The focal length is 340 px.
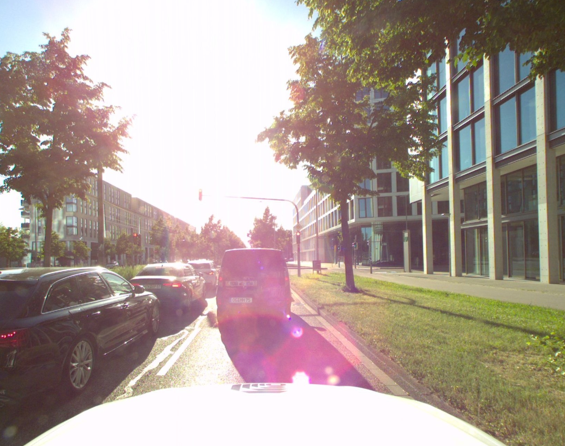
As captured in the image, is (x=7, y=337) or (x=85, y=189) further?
(x=85, y=189)

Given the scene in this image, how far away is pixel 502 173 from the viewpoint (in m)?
22.0

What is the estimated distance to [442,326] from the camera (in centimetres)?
685

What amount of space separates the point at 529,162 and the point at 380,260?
34462 millimetres

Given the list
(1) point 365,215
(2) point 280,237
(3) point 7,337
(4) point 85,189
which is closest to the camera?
(3) point 7,337

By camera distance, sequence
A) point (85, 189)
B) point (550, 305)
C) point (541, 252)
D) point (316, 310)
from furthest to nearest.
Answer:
1. point (541, 252)
2. point (85, 189)
3. point (550, 305)
4. point (316, 310)

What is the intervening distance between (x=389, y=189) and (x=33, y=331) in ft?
168

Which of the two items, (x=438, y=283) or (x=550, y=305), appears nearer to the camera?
(x=550, y=305)

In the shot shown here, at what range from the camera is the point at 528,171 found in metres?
23.3

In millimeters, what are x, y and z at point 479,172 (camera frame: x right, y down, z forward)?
(12730, -3157, 23648)

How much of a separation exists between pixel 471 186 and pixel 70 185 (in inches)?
1070

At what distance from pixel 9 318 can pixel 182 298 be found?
6.09m

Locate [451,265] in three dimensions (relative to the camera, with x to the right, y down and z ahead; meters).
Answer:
(12.22, 3.21, 25.61)

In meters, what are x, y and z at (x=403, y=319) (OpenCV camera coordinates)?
(2.64, 2.14, 7.56)

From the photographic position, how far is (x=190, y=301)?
31.2 feet

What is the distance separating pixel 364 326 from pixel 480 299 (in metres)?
7.73

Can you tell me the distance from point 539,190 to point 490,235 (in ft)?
13.9

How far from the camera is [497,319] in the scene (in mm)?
7584

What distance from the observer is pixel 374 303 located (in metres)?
9.93

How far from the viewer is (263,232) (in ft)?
228

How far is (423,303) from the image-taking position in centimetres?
996

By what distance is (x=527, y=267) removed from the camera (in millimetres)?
33697

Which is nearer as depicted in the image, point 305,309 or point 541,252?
point 305,309
